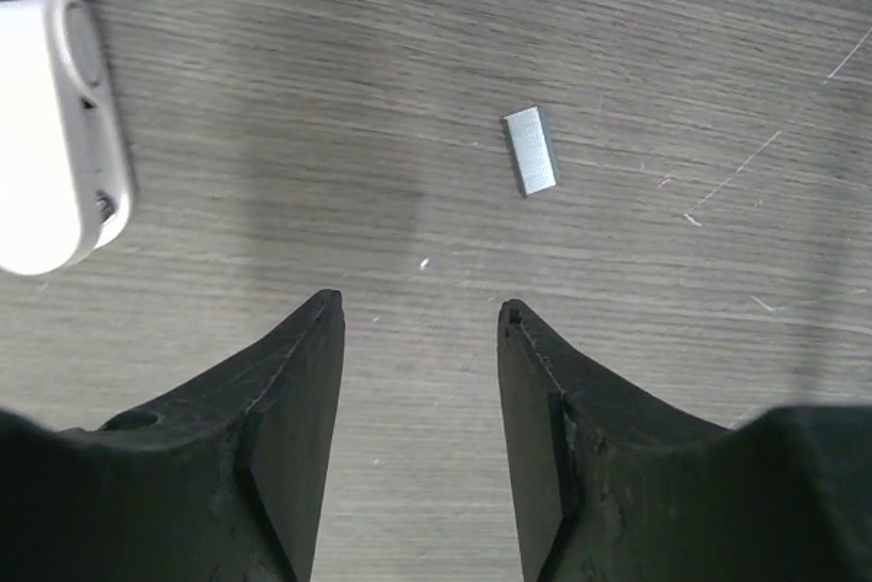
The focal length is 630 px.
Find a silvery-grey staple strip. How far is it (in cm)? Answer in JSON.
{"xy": [527, 129], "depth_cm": 19.8}
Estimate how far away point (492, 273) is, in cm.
21.0
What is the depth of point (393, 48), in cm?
18.6
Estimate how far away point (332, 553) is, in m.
0.226
